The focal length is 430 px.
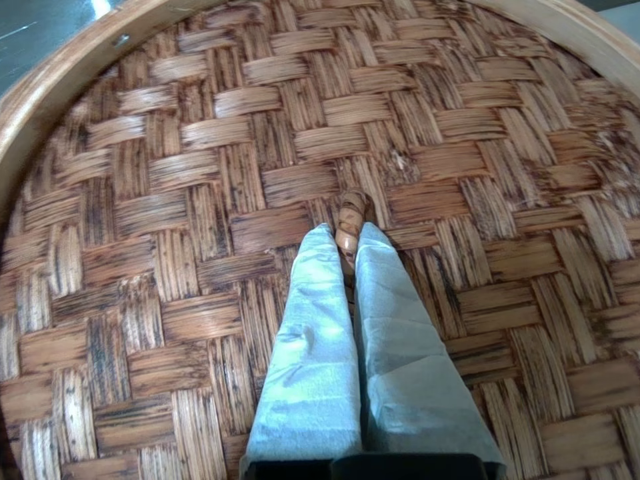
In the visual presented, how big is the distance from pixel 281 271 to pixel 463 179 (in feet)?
0.241

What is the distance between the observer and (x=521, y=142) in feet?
0.535

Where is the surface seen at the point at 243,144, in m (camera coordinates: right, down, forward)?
(-0.029, -0.036, 0.161)

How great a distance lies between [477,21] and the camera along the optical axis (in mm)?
184

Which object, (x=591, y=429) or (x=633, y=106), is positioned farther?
(x=633, y=106)

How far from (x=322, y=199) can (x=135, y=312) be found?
7.4 cm

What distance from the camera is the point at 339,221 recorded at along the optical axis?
0.468 ft

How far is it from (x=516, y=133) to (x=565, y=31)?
5.3cm

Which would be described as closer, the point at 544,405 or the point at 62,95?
the point at 544,405

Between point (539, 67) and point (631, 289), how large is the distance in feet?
0.308

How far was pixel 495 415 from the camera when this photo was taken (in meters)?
0.129

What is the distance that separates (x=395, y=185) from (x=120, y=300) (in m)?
0.102

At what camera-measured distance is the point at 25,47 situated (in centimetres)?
31.8

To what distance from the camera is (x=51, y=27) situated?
32.2 centimetres

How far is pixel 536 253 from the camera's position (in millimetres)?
146

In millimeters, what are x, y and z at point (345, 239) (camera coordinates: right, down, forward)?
(8, 0, 134)

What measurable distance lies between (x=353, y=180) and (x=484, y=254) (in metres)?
0.051

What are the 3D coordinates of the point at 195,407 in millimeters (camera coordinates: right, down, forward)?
(-38, 51, 129)

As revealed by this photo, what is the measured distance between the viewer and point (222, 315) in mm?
138

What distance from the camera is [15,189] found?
0.154 metres

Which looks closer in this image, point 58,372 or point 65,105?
point 58,372
